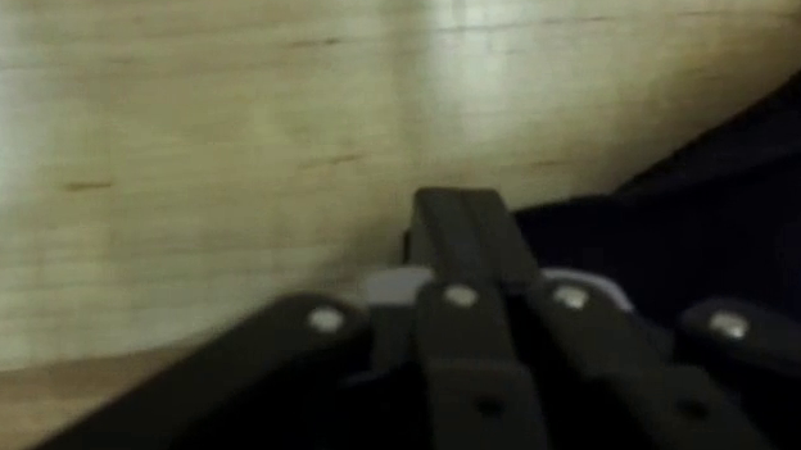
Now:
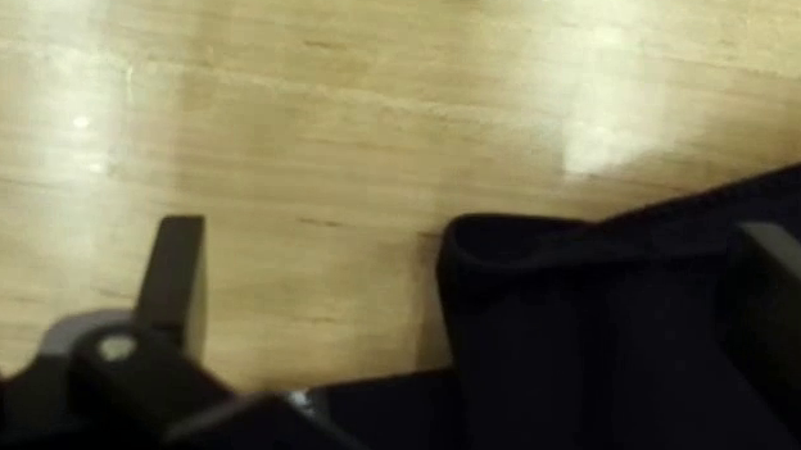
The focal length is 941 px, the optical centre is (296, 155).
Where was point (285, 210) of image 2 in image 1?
[272, 38]
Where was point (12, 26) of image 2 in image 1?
out of view
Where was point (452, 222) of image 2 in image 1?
hidden
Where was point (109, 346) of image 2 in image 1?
on the gripper
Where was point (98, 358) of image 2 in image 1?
on the gripper
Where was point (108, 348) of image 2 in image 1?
on the gripper
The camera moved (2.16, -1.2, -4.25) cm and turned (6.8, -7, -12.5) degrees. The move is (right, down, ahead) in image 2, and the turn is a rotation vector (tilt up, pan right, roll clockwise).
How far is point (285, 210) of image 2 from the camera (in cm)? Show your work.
Match in image 1: (272, 38)
Lens distortion: small
Without the rotation = (272, 38) rotated by (-6.8, 7, 12.5) degrees = (400, 159)
Shift in x = 400 - 285 = 115 px
Pixels from centre = 400 - 296 = 104 px
Depth = (focal length · move right - pixels from centre · move ahead) / shift = (941 · 2.16 - 104 · (-4.25)) / 115 = (2032.56 - (-442)) / 115 = 2474.56 / 115 = 21.5 cm
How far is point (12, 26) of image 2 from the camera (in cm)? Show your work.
Match in image 1: out of view, so can't triangulate
Estimated depth ≈ 21.0 cm
